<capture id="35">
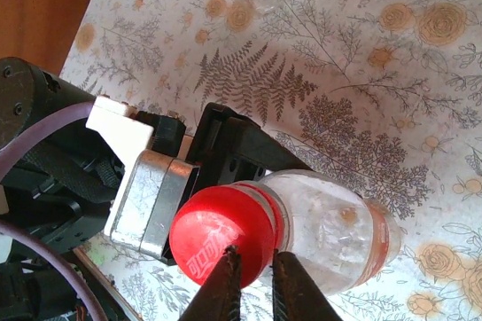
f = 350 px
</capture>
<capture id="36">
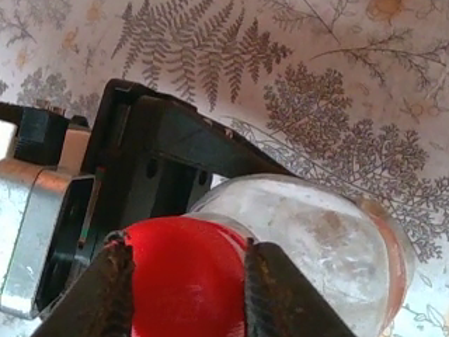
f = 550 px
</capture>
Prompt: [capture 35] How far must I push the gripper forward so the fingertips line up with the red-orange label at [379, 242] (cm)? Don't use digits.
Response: Seven centimetres

